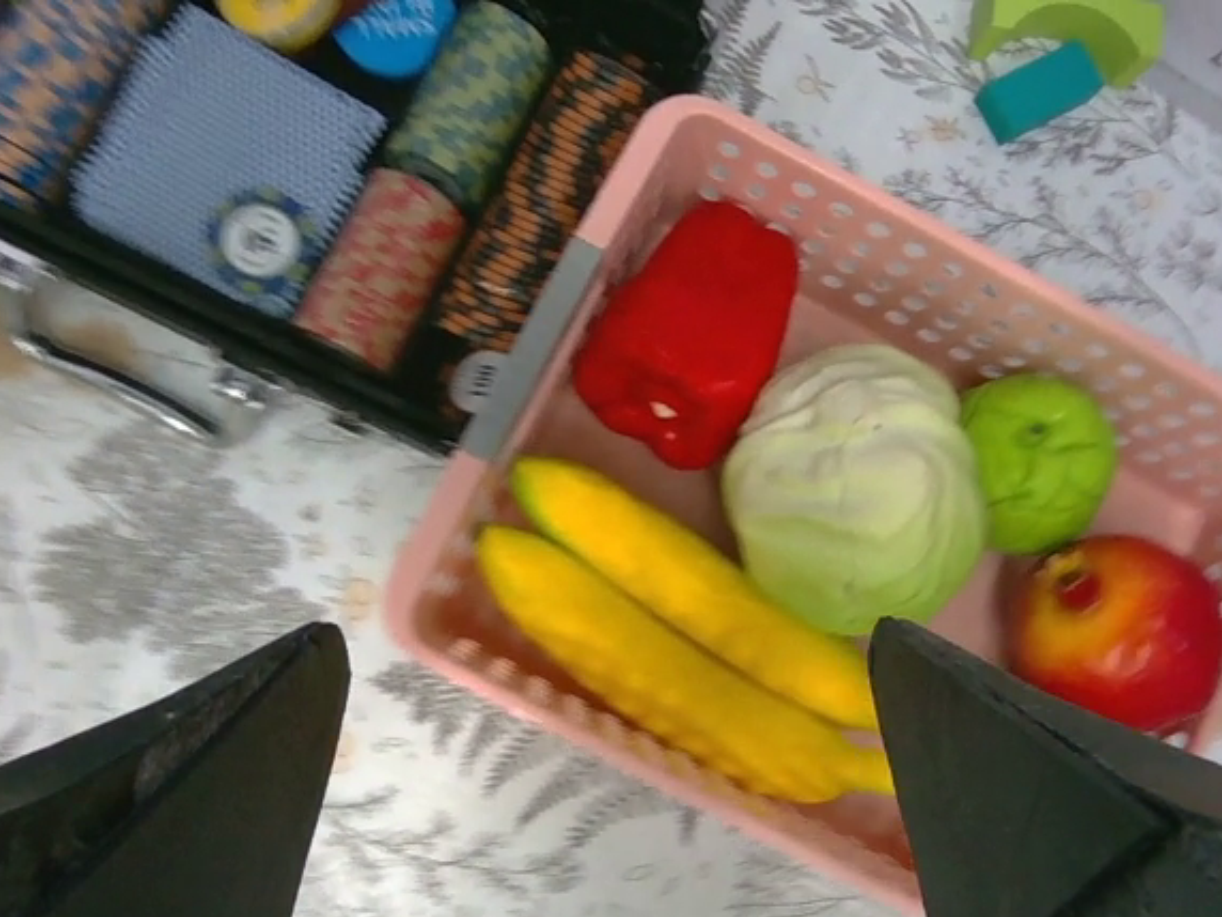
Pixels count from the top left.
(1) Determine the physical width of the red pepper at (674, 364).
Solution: 2.3 inches.
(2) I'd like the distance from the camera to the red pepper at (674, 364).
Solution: 12.4 inches.
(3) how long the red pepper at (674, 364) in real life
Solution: 3.6 inches.
